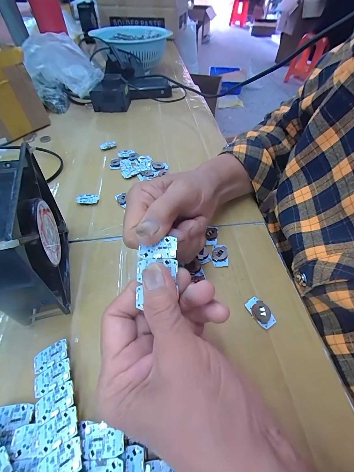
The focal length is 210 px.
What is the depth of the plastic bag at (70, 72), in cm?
47.0
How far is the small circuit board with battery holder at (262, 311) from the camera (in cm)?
21.0
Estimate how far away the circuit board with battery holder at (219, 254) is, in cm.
24.9
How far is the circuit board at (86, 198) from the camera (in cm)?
30.6
